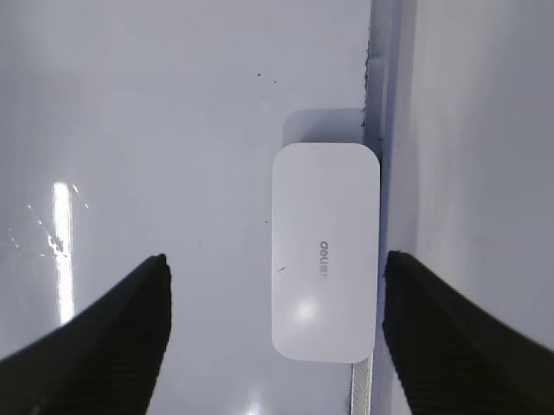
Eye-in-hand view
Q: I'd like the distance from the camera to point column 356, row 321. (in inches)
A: The camera is 9.8 inches from point column 356, row 321.
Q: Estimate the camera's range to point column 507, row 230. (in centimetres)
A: Roughly 27.2 centimetres from the viewpoint.
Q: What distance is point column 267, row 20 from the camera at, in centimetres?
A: The camera is 26.1 centimetres from point column 267, row 20.
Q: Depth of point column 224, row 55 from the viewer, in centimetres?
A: Estimated at 26.7 centimetres.
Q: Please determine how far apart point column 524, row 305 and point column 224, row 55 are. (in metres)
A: That's roughly 0.250 metres.
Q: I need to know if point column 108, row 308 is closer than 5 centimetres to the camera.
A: no
